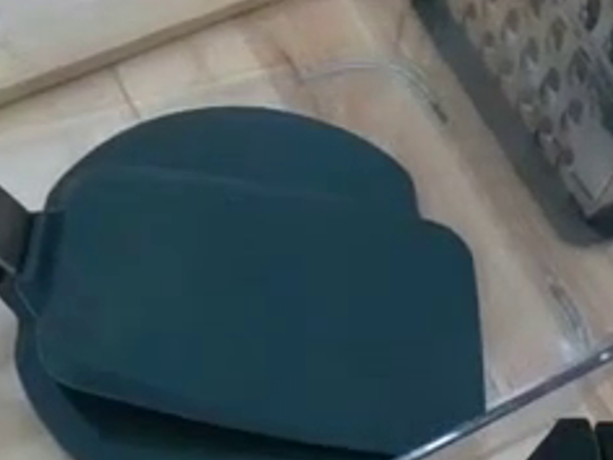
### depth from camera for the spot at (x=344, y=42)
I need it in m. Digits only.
0.316

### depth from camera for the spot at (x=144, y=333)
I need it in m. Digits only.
0.219

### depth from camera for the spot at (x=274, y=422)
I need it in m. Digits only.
0.217

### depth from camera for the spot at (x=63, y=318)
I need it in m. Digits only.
0.216

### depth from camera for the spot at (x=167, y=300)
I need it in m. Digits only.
0.225

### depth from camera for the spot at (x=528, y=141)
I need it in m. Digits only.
0.288

